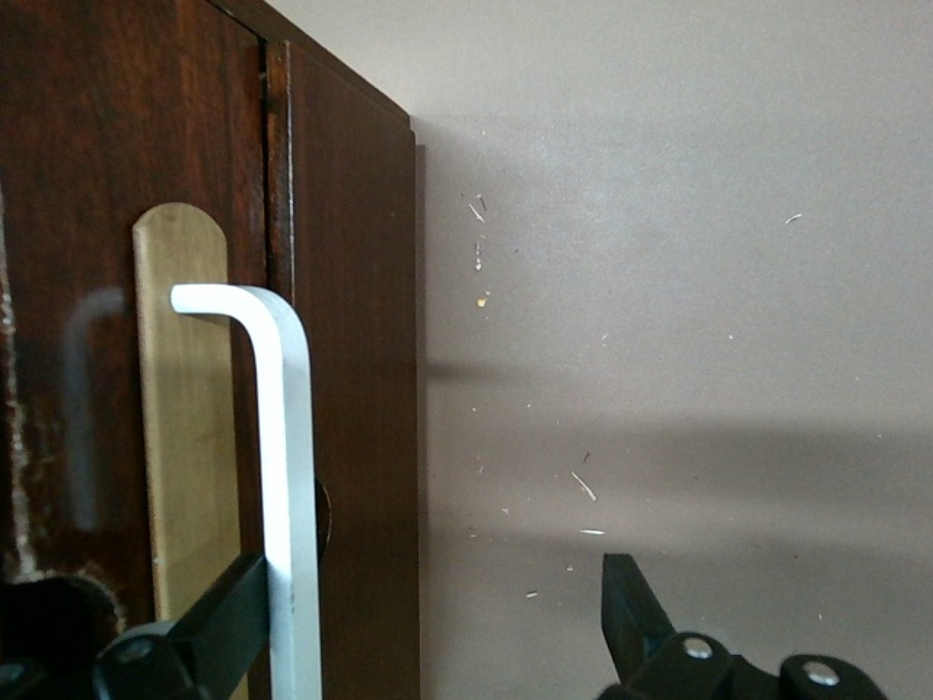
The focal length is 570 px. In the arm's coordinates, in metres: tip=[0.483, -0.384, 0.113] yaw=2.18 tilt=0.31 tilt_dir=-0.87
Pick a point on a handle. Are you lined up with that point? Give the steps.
Handle: at (267, 317)
Going straight down, the gripper lands at: (526, 453)
Error right in the image ≈ -0.029 m
Error up in the image ≈ 0.075 m
Image right, in the arm's axes = (cos(yaw), sin(yaw)) = (cos(2.18), sin(2.18)) = (-0.572, 0.820)
Image up, in the arm's axes = (-sin(yaw), cos(yaw)) = (-0.820, -0.572)
Move = error right × image right + error up × image up = -0.029 × (-0.572, 0.820) + 0.075 × (-0.820, -0.572) = (-0.045, -0.067) m
New position = tip + move = (0.483, -0.384) + (-0.045, -0.067) = (0.438, -0.451) m
Length of the move = √((-0.045)² + (-0.067)²) = 0.081 m
Lined up (within 0.02 m)? 0.081 ≥ 0.02, so no
